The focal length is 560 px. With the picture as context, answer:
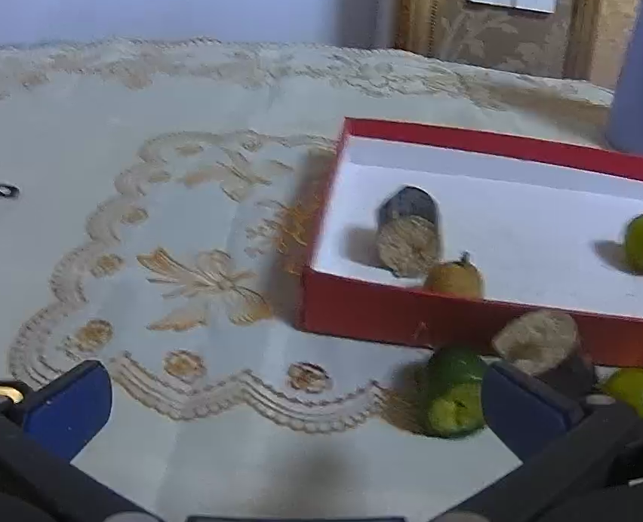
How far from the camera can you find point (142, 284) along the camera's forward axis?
0.272 metres

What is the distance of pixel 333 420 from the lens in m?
0.215

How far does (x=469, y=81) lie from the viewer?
24.29 inches

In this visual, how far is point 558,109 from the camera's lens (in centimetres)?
56.1

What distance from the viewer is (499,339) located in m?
0.220

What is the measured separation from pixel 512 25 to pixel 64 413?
3.282 ft

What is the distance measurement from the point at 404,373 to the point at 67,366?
0.476 ft

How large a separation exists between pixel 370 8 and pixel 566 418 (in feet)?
3.252

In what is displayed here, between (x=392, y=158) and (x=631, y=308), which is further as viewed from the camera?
(x=392, y=158)

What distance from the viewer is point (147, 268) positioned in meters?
0.282

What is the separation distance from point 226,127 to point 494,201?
0.731ft

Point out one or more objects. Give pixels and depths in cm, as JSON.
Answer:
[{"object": "small brown fruit", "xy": [456, 277], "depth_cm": 25.3}, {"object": "red box", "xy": [628, 344], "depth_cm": 23.1}]

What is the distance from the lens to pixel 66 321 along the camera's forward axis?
24.5cm

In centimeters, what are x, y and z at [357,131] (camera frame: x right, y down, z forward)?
(2.6, -9.1, 39.0)

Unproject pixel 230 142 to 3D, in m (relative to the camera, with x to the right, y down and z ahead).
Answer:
(-0.070, -0.091, 0.422)

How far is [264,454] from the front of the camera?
0.650ft

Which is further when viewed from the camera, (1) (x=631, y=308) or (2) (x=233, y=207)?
(2) (x=233, y=207)
